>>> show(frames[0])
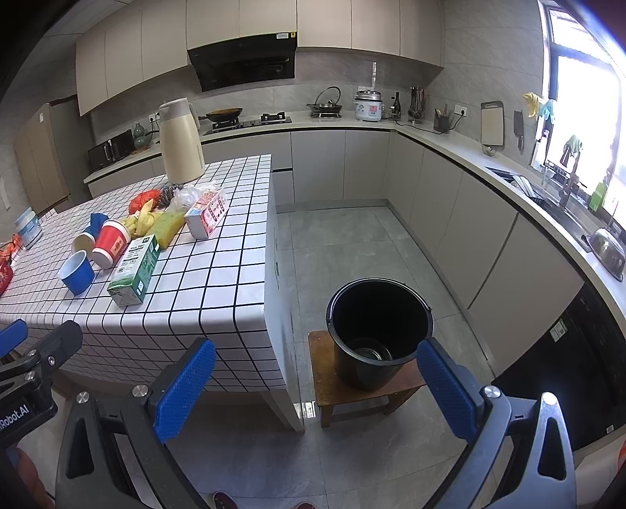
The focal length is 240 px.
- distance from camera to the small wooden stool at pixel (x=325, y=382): 24.8 inches
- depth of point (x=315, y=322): 51.2 inches
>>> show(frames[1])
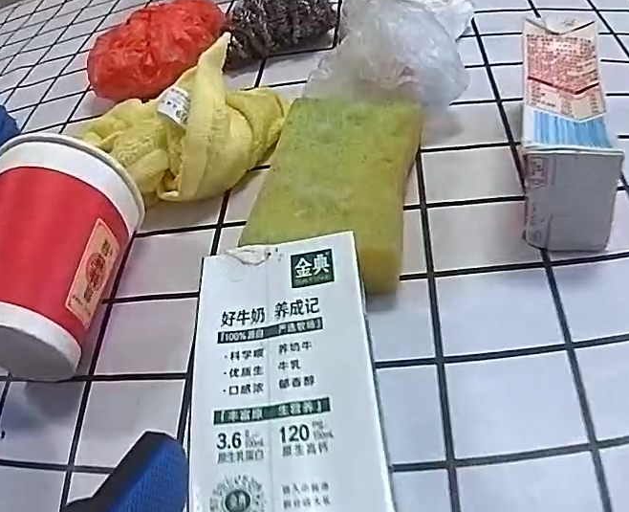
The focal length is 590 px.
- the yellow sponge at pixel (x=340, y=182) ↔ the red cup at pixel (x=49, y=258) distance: 4.7 inches
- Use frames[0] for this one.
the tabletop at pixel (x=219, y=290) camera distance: 11.9 inches
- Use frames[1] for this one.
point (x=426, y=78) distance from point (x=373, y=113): 1.2 inches
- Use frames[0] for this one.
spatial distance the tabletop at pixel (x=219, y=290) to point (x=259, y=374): 6.6 inches
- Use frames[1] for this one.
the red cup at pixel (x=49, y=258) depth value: 8.1 inches
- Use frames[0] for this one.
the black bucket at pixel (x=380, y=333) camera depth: 26.8 inches
